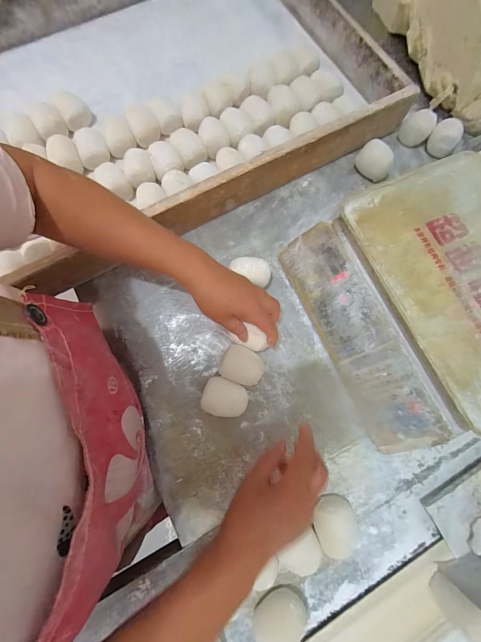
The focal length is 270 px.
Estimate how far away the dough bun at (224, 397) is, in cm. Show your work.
Edge pixels: (200, 399), (248, 399)
Real span: about 6.7 cm
Span in the image = 248 - 200 = 48 px
Distance from the camera = focal length * real span / span in the image = 270 * 6.7 / 48 = 37.7 cm
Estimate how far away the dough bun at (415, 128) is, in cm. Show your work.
Edge pixels: (430, 109), (403, 145)
Real span: about 8.4 cm
Span in the image = sqrt((430 - 403)^2 + (145 - 109)^2) = 45 px
Distance from the camera = focal length * real span / span in the image = 270 * 8.4 / 45 = 50.4 cm
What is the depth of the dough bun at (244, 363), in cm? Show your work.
Edge pixels: (222, 356), (262, 376)
Real span: about 6.5 cm
Span in the image = sqrt((262 - 222)^2 + (376 - 356)^2) = 45 px
Distance from the camera = focal length * real span / span in the image = 270 * 6.5 / 45 = 39.0 cm
